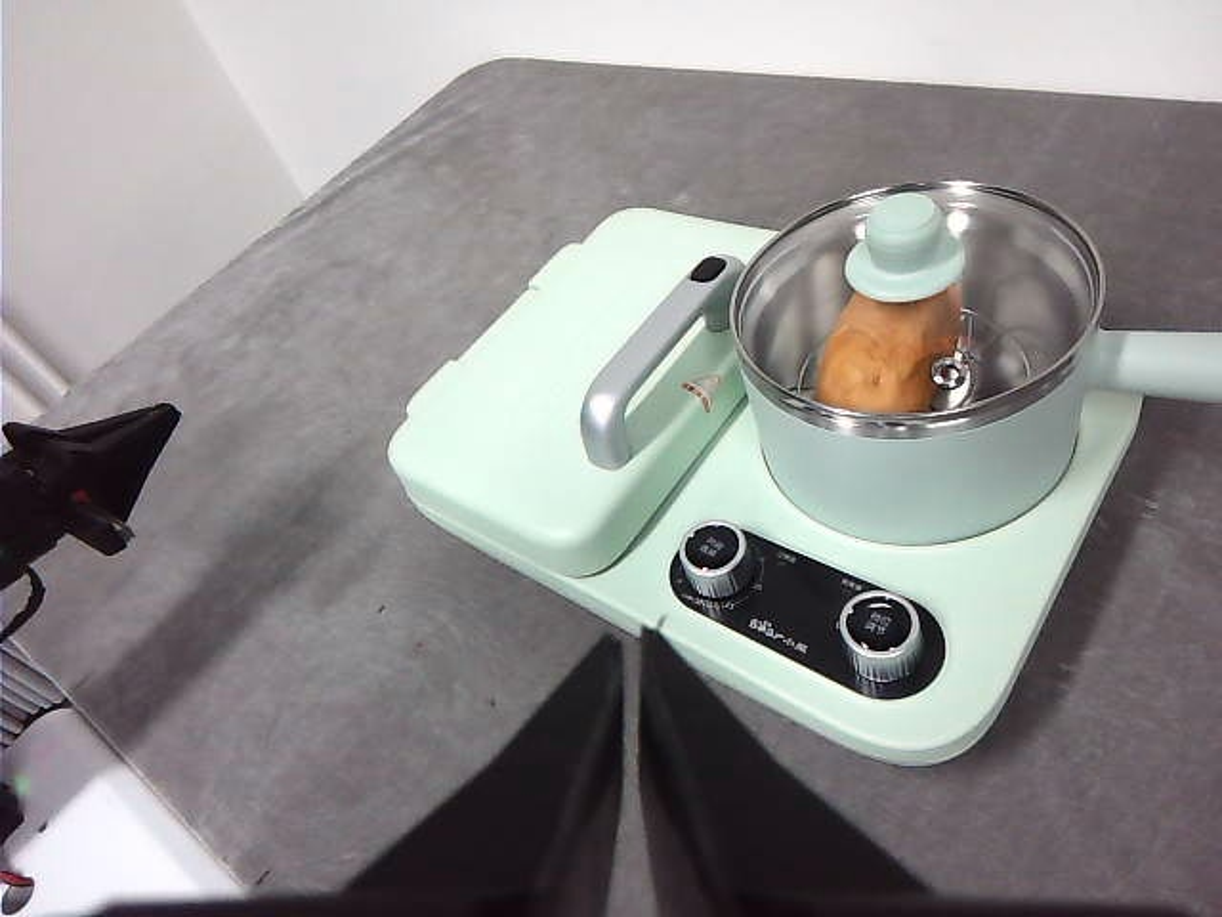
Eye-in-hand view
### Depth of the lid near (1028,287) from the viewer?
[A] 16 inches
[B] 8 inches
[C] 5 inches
[A] 16 inches

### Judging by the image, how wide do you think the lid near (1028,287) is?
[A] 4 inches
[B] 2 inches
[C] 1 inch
[A] 4 inches

